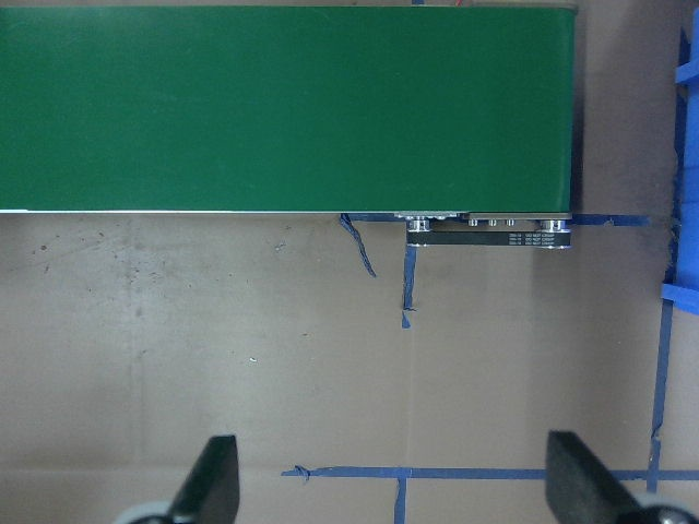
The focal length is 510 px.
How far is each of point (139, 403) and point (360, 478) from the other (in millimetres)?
218

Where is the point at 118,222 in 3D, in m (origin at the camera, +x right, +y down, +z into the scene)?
(-0.209, -0.036, 0.455)

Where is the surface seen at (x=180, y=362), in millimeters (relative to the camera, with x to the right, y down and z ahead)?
(-157, 93, 467)

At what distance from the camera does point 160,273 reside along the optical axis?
0.46 meters

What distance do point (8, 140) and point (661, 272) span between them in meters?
0.56

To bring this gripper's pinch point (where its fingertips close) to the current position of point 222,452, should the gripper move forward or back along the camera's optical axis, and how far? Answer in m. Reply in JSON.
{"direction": "back", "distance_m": 0.027}

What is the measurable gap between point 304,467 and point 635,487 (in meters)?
0.32

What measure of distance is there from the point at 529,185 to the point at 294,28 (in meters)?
0.21

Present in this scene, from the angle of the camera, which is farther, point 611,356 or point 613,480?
point 611,356

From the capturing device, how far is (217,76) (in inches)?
14.86

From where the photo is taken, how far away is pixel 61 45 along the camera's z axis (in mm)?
375

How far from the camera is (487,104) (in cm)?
38.0

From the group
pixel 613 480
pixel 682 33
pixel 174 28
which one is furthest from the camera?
pixel 682 33

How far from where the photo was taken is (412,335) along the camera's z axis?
0.47 m

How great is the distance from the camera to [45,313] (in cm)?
46.2

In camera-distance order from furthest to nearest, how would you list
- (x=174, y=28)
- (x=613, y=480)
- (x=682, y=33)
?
(x=682, y=33), (x=174, y=28), (x=613, y=480)

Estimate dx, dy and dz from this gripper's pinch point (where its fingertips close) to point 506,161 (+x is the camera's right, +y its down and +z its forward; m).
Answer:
(0.105, -0.134, 0.223)

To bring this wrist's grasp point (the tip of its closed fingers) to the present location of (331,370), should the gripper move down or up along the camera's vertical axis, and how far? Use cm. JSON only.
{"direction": "down", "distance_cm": 4.3}

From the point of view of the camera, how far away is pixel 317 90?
0.38 m

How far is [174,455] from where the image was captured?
47.5cm

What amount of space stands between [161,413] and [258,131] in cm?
27.7

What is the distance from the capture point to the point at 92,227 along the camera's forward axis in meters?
0.46

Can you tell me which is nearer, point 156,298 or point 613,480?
point 613,480

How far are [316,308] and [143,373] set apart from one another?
0.17 m

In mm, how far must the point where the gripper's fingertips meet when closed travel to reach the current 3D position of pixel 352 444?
335

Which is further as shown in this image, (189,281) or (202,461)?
(189,281)

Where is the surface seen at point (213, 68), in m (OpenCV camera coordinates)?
(-0.103, -0.144, 0.377)
